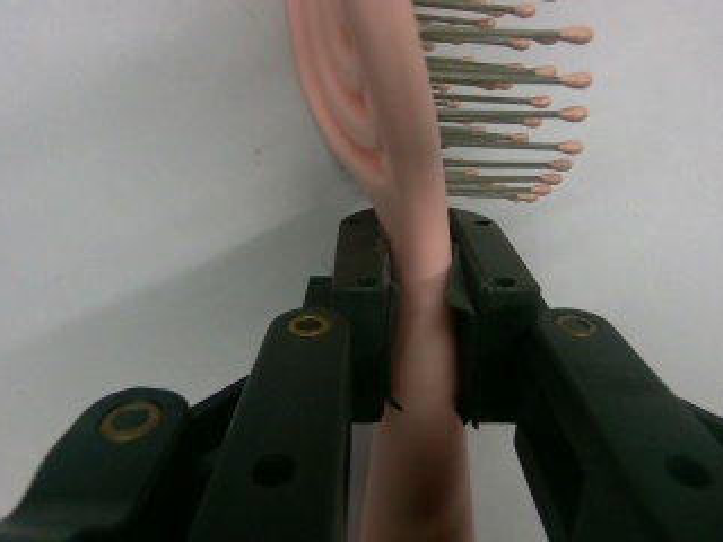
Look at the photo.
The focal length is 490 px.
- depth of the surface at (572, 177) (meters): 0.115
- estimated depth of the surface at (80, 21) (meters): 0.110
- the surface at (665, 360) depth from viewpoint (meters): 0.115
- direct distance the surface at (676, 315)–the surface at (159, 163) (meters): 0.126
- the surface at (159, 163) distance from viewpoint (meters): 0.110
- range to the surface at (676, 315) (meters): 0.115
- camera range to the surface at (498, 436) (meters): 0.105
